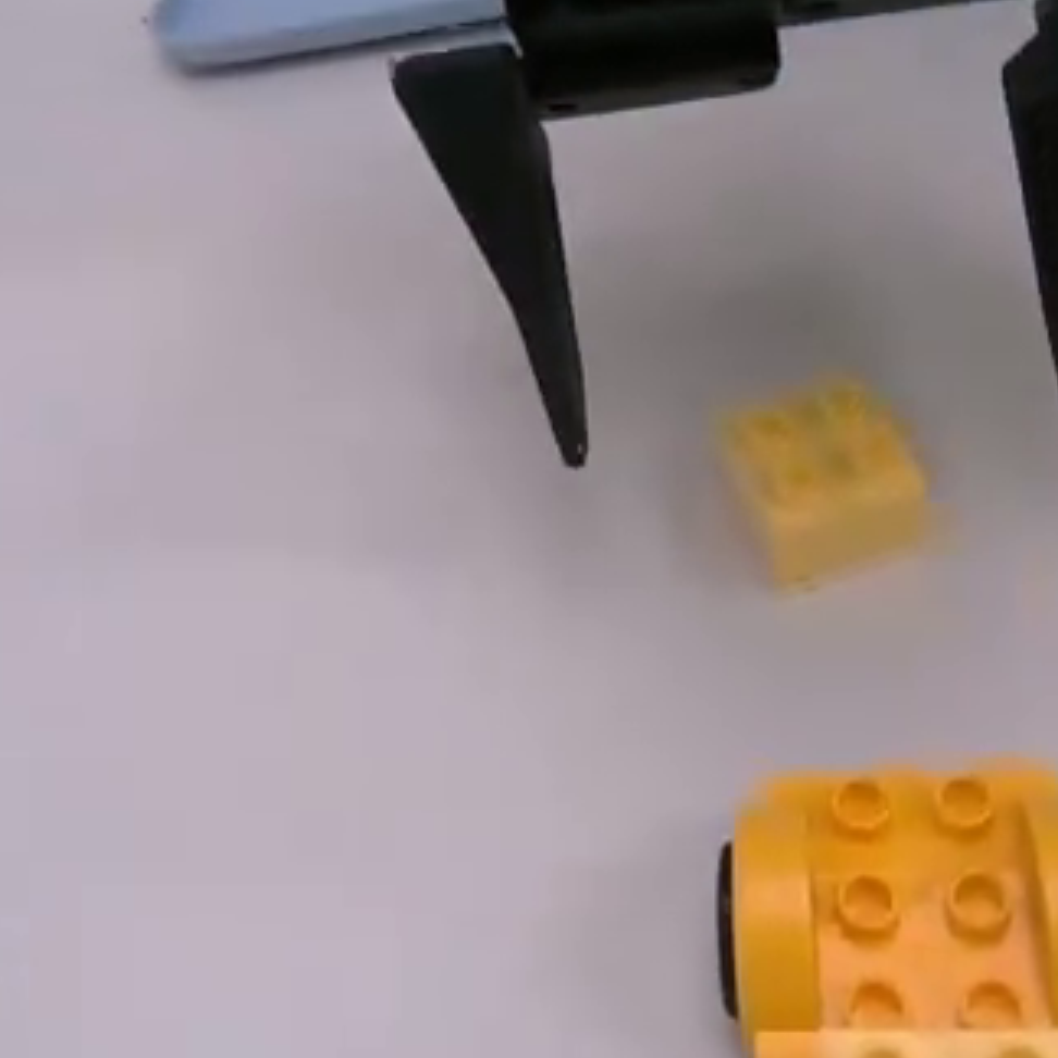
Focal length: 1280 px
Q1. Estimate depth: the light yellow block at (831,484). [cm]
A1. 25.4 centimeters.

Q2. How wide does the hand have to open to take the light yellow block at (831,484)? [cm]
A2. 3.5 centimeters.

